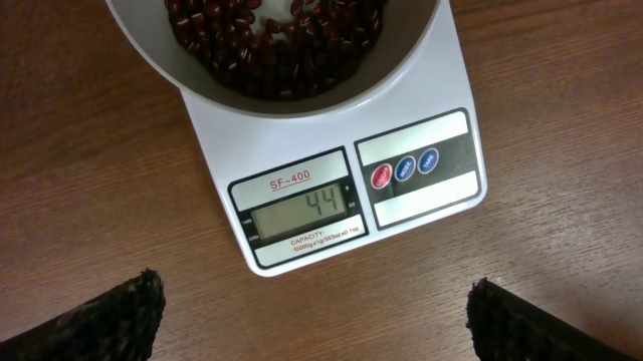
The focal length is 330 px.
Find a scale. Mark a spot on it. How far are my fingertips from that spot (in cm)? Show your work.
Where the fingertips would meet: pixel (318, 296), depth ~ 9.5 cm
Scale: pixel (332, 184), depth ~ 18.6 cm
Ahead = object depth - fingertip depth = 18.6 - 9.5 = 9.1 cm
Right of the fingertips ~ 0.7 cm
Down from the fingertips ~ -3.2 cm
Distance = sqrt(ahead**2 + right**2 + down**2) = sqrt(9.1**2 + 0.7**2 + (-3.2)**2) = 9.7 cm
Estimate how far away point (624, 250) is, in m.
0.230
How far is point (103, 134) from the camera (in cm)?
19.0
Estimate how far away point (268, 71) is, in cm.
18.6
